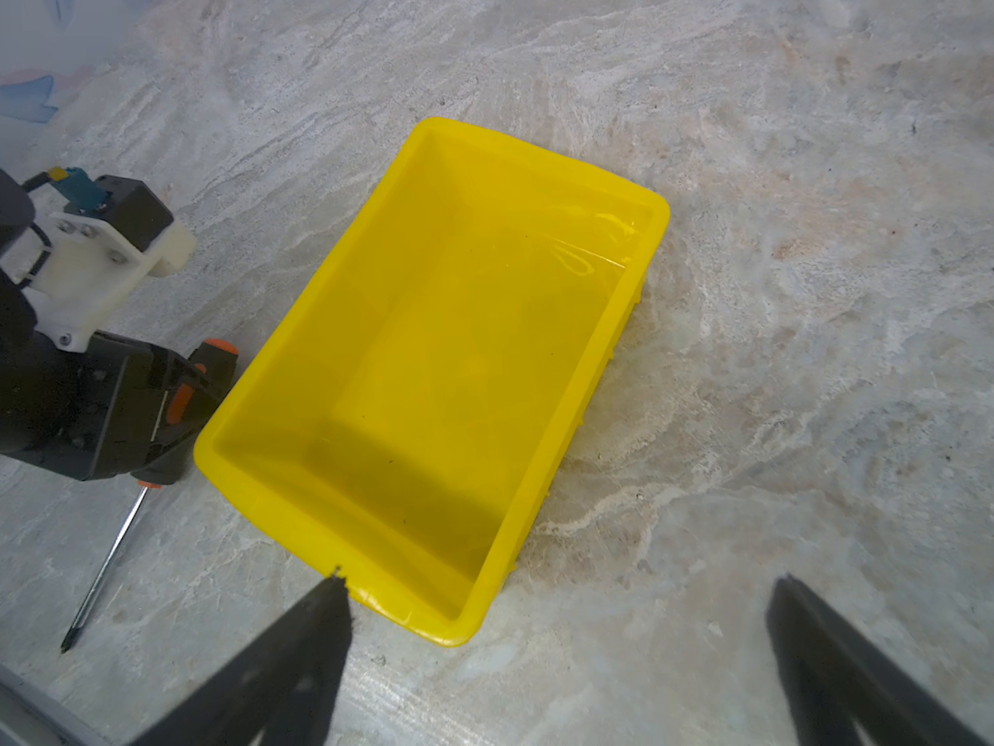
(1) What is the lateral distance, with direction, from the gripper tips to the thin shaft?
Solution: Left: 30.6 cm.
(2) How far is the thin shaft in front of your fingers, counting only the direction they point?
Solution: 12.9 cm.
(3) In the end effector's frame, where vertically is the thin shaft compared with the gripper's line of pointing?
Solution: Down: 18.1 cm.
